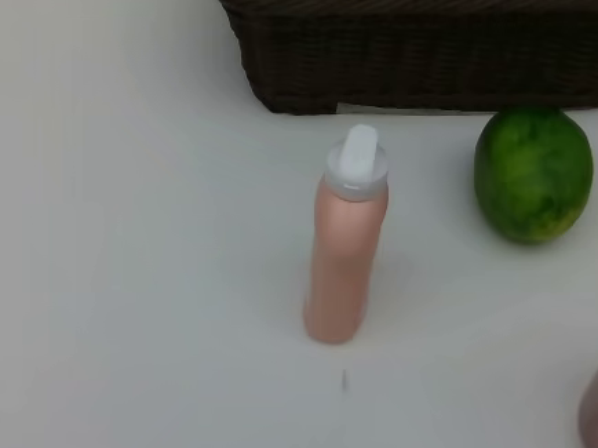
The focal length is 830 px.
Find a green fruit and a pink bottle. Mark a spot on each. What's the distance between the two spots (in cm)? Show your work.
Green fruit: at (533, 174), depth ≈ 44.2 cm
Pink bottle: at (343, 251), depth ≈ 37.1 cm
Offset across the image ≈ 11.3 cm
Depth offset = 44.2 − 37.1 = 7.1 cm
Total distance = √(offset across the image² + depth offset²) = √(11.3² + 7.1²) = 13.3 cm
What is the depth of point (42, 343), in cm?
42.3
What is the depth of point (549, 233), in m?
0.45
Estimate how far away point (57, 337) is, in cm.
42.6
